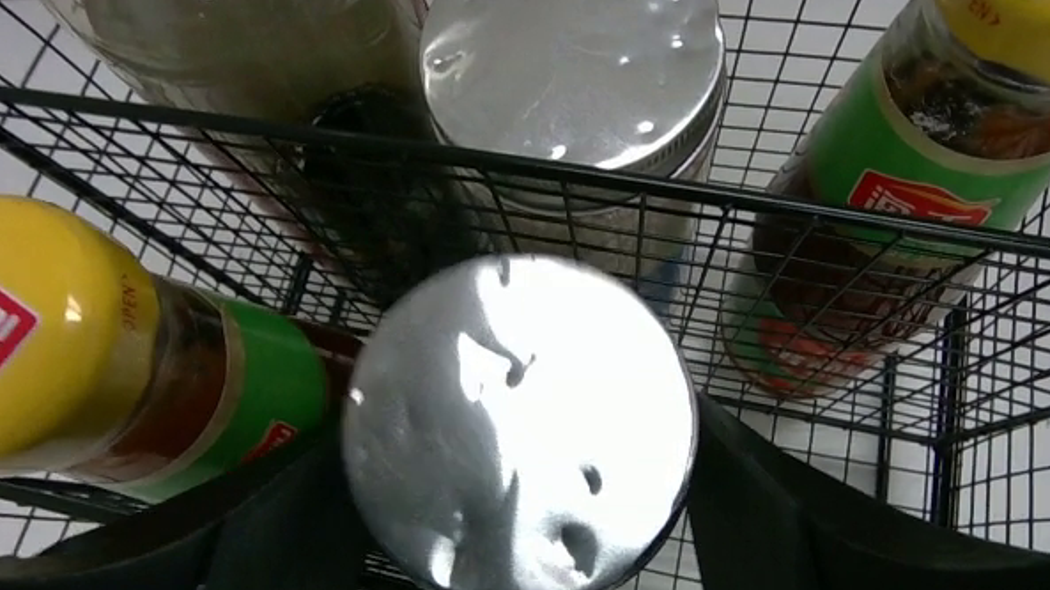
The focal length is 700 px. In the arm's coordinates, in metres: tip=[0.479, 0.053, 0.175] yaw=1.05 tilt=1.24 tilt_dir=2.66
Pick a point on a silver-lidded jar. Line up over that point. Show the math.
Silver-lidded jar: pixel (523, 411)
Spot straight below the gripper: (531, 411)
Offset right in the picture ≈ 0.004 m
Offset up in the picture ≈ -0.009 m
Picture right, in the arm's axes = (cos(yaw), sin(yaw)) = (cos(1.05), sin(1.05)) = (0.498, 0.867)
Picture up, in the arm's axes = (-sin(yaw), cos(yaw)) = (-0.867, 0.498)
Move = offset right × picture right + offset up × picture up = 0.004 × (0.498, 0.867) + (-0.009) × (-0.867, 0.498) = (0.010, -0.001) m
New position = tip + move = (0.479, 0.053) + (0.010, -0.001) = (0.489, 0.052) m
Distance to move = √(0.010² + (-0.001)²) = 0.010 m
Lined up before the move (within 0.02 m)? 0.010 < 0.02, so yes
